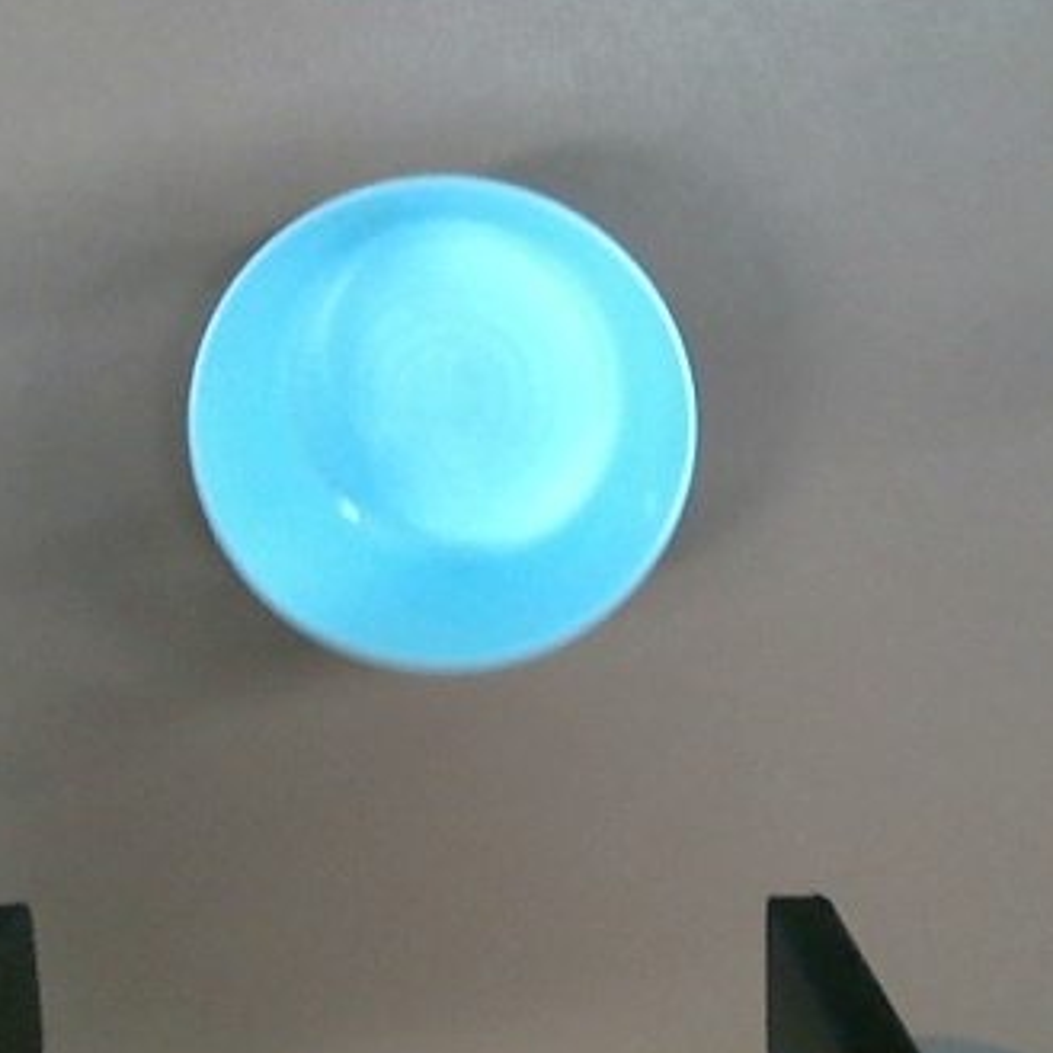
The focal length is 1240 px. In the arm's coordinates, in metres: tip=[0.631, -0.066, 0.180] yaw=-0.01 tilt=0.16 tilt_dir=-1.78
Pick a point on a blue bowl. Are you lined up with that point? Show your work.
Blue bowl: at (443, 420)
Spot straight below the gripper: (459, 506)
Gap right in the picture ≈ -0.004 m
Gap up in the picture ≈ 0.024 m
Picture right, in the arm's axes = (cos(yaw), sin(yaw)) = (cos(-0.01), sin(-0.01)) = (1.000, -0.010)
Picture up, in the arm's axes = (-sin(yaw), cos(yaw)) = (0.010, 1.000)
Move = gap right * picture right + gap up * picture up = -0.004 * (1.000, -0.010) + 0.024 * (0.010, 1.000) = (-0.004, 0.024) m
Target = tip + move = (0.631, -0.066) + (-0.004, 0.024) = (0.627, -0.042) m
Length of the move = sqrt((-0.004)^2 + 0.024^2) = 0.024 m
Lined up (within 0.02 m)? 0.024 >= 0.02, so no
